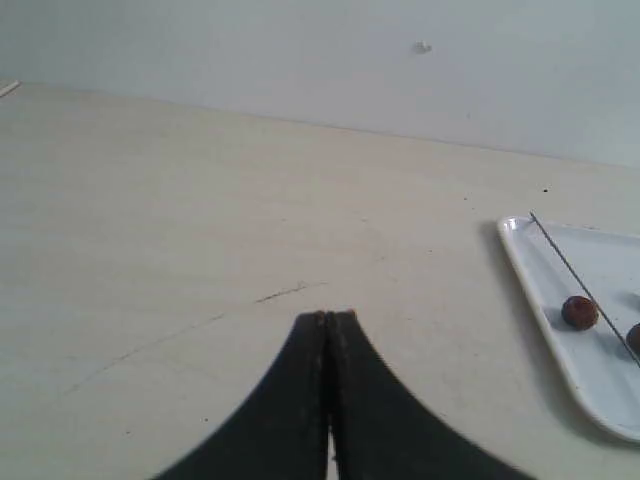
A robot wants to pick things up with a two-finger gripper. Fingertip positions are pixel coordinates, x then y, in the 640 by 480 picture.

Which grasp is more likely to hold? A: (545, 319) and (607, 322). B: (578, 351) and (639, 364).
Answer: A

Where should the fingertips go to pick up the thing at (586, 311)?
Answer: [[547, 304], [606, 336]]

